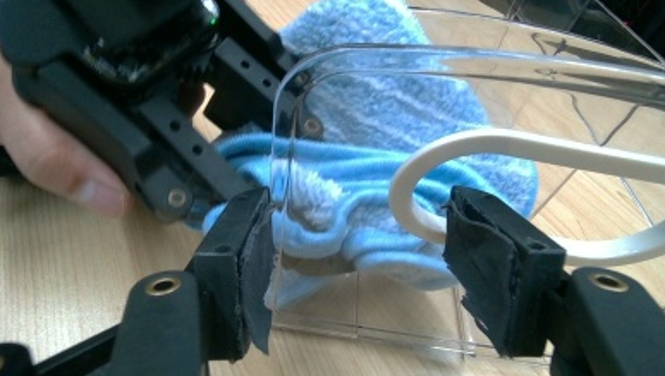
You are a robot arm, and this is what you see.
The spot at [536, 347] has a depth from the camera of 71 mm.
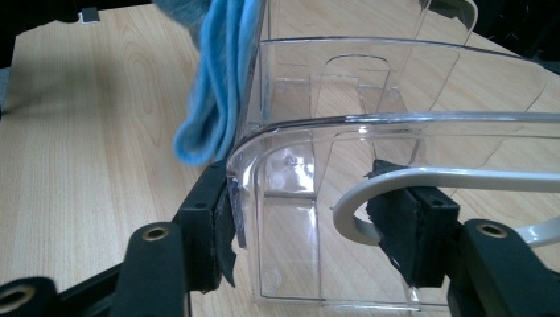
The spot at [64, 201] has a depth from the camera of 213 mm.
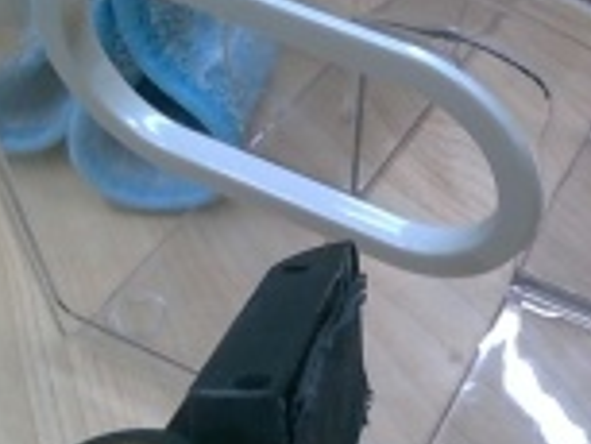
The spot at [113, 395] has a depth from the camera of 227 mm.
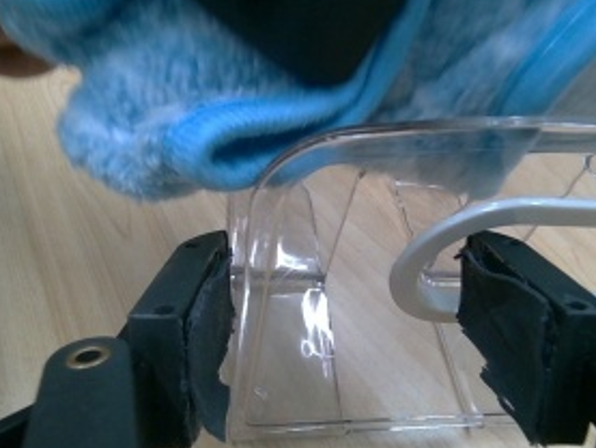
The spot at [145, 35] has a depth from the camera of 82 mm.
